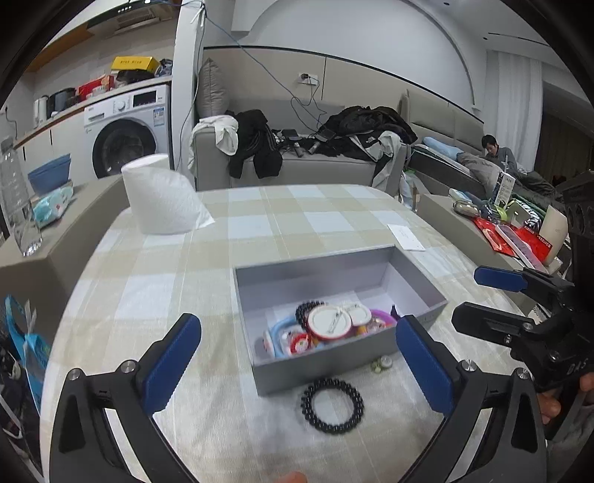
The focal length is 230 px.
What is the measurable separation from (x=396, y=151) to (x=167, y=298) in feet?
4.745

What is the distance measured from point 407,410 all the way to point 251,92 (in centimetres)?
189.1

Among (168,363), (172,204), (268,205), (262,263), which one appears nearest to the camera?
(168,363)

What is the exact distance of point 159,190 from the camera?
308 mm

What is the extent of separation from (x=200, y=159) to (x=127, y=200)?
24.19 inches

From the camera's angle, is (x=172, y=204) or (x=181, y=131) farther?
(x=181, y=131)

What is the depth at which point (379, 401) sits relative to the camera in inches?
6.24

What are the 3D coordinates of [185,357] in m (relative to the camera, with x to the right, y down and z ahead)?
(-0.050, 0.046, 0.085)

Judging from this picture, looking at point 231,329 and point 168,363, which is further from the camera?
point 231,329

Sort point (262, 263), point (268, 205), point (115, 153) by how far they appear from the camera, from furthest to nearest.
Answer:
point (115, 153), point (268, 205), point (262, 263)

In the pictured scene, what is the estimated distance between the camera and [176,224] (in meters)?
0.335

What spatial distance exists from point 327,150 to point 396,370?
4.330 feet

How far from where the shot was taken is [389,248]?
24.4 centimetres

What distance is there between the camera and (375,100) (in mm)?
1666

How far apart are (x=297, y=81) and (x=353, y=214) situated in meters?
1.649

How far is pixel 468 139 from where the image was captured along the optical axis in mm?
1979

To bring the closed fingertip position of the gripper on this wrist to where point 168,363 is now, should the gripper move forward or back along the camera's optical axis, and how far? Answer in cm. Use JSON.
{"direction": "back", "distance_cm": 6.0}

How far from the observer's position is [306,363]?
5.53 inches

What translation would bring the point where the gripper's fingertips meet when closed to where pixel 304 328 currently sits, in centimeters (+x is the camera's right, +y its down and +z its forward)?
(0.7, 3.4, 7.1)

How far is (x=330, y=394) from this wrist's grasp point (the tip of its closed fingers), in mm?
95

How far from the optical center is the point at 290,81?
143.8cm

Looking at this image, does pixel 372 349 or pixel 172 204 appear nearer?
pixel 372 349

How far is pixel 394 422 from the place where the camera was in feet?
0.460

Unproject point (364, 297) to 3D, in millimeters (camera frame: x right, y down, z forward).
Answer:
(79, 52, 259)

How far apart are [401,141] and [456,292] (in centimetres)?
137.4

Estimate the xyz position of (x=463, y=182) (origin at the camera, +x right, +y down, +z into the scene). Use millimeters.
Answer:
(1279, -542, 1348)

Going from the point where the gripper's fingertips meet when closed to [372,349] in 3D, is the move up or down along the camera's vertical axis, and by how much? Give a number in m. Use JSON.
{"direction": "down", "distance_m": 0.041}
